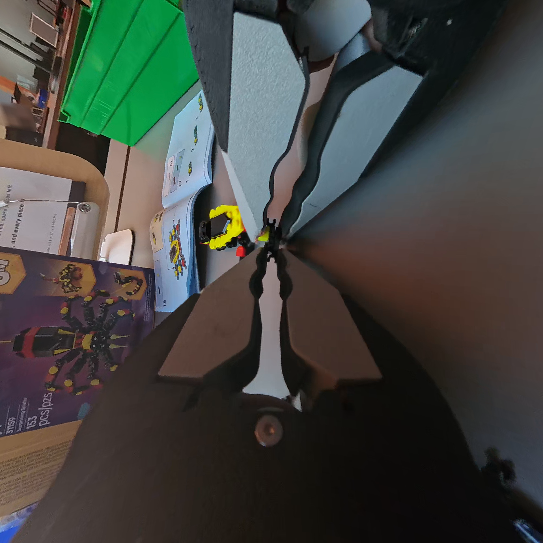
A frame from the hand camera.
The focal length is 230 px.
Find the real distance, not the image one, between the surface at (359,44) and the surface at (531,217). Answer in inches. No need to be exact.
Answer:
4
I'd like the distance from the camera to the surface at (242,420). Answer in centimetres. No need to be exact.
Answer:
5
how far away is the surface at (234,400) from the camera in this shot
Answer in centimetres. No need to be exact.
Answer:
16
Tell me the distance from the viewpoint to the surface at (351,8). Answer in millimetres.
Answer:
75
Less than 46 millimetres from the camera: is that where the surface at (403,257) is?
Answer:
no
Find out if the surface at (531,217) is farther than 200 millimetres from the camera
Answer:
no
